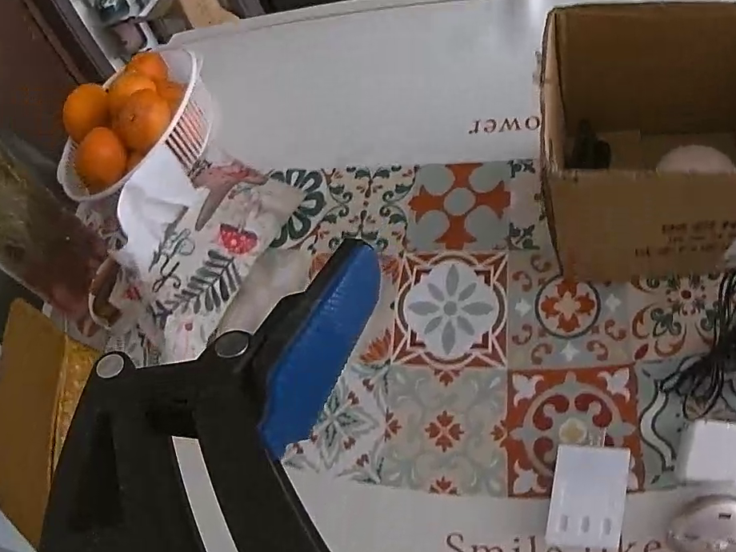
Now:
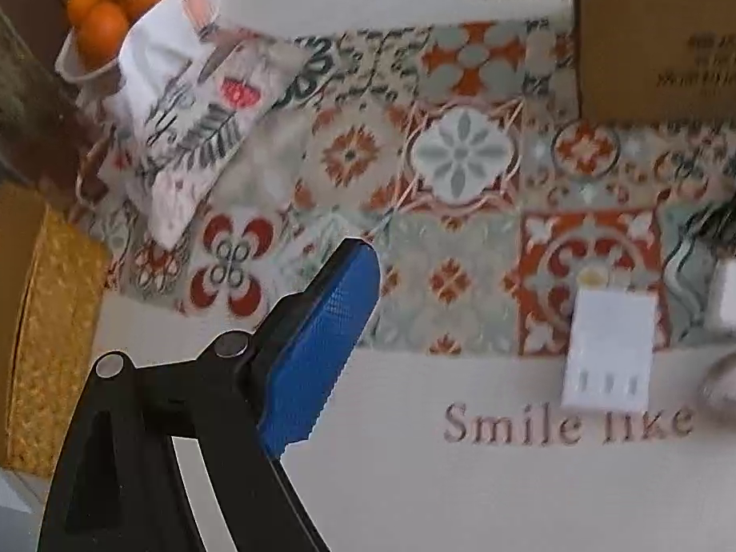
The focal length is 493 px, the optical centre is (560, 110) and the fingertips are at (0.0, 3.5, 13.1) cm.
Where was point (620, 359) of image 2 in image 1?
[597, 503]
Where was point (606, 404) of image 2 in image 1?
[583, 542]
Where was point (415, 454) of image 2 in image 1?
out of view
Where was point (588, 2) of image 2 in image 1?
[559, 207]
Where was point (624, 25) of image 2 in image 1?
[596, 221]
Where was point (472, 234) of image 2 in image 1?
[463, 388]
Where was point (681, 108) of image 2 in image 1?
[659, 268]
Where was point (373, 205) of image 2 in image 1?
[371, 356]
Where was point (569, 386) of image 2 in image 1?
[551, 526]
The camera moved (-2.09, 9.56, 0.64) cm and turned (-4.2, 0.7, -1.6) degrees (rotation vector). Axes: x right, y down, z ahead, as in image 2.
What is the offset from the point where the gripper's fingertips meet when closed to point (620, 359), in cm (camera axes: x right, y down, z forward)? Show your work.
In image 1: (597, 503)
Lens distortion: too large to triangulate
Depth by eye ≈ 25.5 cm
Right of the camera ≈ 3.4 cm
Down from the camera ≈ 14.3 cm
From the fingertips = (right, down, depth) − fingertips = (3.4, 14.3, 25.5) − (0.0, 3.5, 13.1) = (3.4, 10.8, 12.4) cm
Between the fingers? no
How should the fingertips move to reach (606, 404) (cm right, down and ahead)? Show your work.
In image 1: (583, 542)
Lens distortion: too large to triangulate
Depth by eye ≈ 24.0 cm
Right of the camera ≈ 2.5 cm
Down from the camera ≈ 16.5 cm
From the fingertips = (right, down, depth) − fingertips = (2.5, 16.5, 24.0) − (0.0, 3.5, 13.1) = (2.5, 13.0, 10.9) cm
Between the fingers? no
